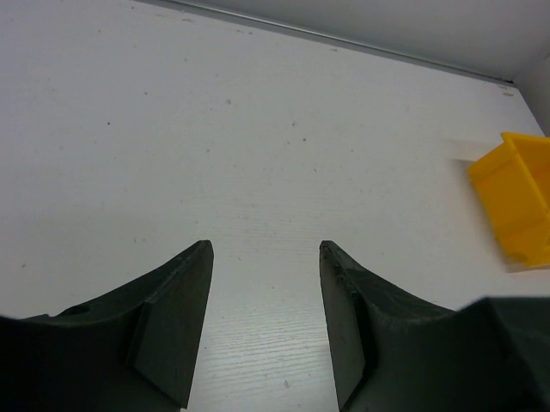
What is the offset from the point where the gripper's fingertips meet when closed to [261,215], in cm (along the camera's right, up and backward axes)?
(-1.1, 1.2, -20.4)

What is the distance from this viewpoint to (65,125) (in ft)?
1.08

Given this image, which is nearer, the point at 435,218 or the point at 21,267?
the point at 21,267

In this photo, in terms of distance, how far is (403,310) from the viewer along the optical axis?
0.229 ft

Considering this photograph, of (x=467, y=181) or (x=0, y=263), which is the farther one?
(x=467, y=181)

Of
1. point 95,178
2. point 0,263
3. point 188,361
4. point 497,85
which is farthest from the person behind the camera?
point 497,85

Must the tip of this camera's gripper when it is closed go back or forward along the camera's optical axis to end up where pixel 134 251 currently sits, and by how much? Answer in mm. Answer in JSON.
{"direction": "forward", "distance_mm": 147}

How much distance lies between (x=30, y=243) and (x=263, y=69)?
340 mm

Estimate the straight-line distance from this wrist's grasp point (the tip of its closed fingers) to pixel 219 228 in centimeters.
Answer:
18.9

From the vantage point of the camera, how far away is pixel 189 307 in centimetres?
11.2

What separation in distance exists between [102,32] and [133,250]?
0.28 meters

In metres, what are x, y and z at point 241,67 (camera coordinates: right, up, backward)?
(-0.047, 0.190, -0.444)

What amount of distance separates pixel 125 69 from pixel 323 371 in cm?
38.5

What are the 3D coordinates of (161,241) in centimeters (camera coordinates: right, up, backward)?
(-10.7, -2.8, -30.8)

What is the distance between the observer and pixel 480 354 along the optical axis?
37 millimetres

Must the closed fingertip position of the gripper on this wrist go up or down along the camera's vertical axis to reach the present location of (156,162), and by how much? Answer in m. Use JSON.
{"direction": "up", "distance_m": 0.066}

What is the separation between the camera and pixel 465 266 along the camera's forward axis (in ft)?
1.34

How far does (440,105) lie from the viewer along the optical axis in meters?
0.55

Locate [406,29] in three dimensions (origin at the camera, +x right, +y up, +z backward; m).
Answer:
(0.226, 0.319, -0.585)

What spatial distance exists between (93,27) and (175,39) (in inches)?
3.74

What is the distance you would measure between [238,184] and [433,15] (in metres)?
0.48

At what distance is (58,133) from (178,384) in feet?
1.04

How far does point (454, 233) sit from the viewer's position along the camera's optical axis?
16.89 inches

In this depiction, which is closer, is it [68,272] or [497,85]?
[68,272]

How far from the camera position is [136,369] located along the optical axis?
0.230 ft

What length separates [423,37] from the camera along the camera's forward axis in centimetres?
60.0

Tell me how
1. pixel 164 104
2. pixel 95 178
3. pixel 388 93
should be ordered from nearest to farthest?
pixel 95 178
pixel 164 104
pixel 388 93
